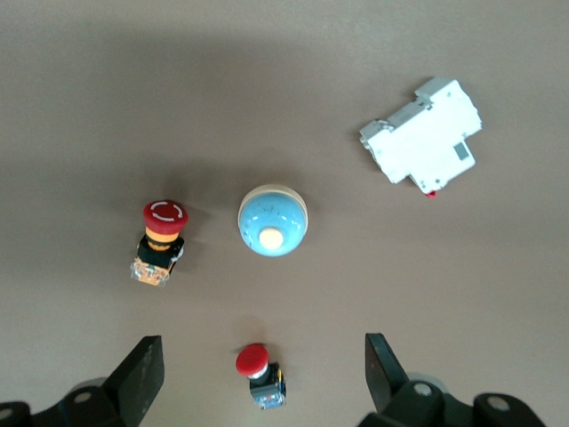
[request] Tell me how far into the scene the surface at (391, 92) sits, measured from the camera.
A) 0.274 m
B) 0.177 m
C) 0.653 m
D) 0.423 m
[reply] A
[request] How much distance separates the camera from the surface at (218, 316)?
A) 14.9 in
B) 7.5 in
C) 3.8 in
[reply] A
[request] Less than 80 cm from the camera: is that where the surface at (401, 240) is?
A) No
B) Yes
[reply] B
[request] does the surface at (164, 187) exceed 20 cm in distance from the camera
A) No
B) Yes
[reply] B
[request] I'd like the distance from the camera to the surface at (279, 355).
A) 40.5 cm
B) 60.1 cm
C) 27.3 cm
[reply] A
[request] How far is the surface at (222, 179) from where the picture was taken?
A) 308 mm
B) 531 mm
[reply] A
